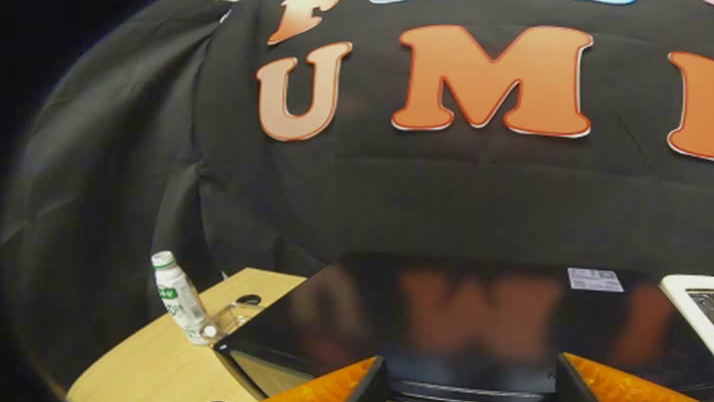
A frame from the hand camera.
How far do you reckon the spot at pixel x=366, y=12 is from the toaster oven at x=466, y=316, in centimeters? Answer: 69.9 centimeters
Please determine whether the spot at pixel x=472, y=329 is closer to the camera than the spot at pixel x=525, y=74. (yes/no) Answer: yes
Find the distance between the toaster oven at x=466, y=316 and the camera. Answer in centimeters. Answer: 22.7 centimeters
